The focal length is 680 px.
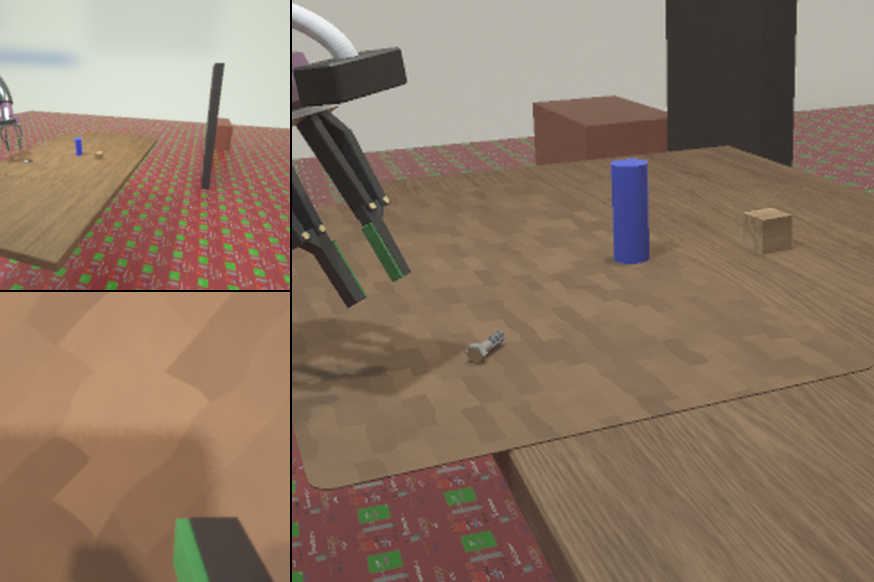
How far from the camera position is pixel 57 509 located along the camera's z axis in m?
0.181

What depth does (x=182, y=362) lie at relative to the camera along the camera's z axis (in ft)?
0.615

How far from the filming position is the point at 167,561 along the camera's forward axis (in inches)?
7.12

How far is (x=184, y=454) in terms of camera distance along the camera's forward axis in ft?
0.605

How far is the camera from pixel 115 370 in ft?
0.611

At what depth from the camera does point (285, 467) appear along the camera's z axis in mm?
185

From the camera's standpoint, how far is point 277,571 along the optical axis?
0.597ft
